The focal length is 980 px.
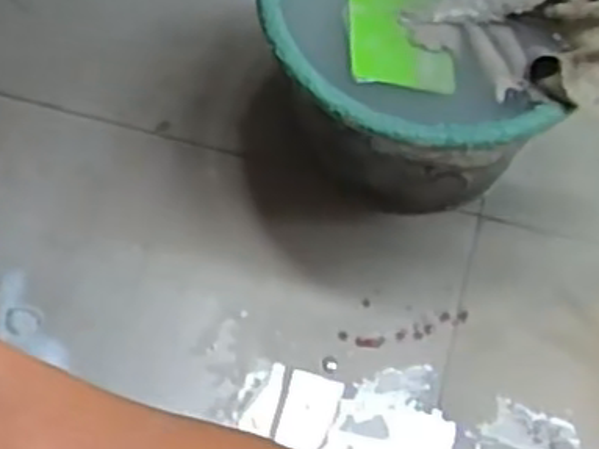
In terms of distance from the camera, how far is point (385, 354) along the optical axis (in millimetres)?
875

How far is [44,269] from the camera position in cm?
89.5

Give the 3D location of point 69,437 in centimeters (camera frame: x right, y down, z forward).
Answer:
(-7.4, 6.8, 31.1)

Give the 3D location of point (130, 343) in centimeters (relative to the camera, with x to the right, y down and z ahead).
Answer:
(-15.1, 10.6, 86.6)

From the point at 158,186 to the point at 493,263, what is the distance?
31.7 centimetres

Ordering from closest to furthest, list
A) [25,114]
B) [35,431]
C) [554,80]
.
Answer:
1. [35,431]
2. [554,80]
3. [25,114]

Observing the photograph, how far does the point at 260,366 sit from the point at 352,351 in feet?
0.28

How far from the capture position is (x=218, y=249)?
90.7cm

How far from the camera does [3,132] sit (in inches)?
37.52

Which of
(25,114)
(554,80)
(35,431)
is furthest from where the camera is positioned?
(25,114)

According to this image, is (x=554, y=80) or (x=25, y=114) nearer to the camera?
(x=554, y=80)

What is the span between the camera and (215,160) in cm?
94.4

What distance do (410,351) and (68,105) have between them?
415mm

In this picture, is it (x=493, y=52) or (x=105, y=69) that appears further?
(x=105, y=69)

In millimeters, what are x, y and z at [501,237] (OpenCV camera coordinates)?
(181, 11, 912)

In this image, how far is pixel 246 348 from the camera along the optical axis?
2.819 feet

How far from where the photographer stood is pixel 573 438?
83.6cm

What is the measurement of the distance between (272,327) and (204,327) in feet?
0.20

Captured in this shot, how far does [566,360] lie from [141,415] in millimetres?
592

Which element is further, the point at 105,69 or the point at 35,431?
the point at 105,69

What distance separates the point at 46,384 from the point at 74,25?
0.78m

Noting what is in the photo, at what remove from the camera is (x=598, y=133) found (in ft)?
3.15

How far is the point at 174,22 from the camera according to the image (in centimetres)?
102.7
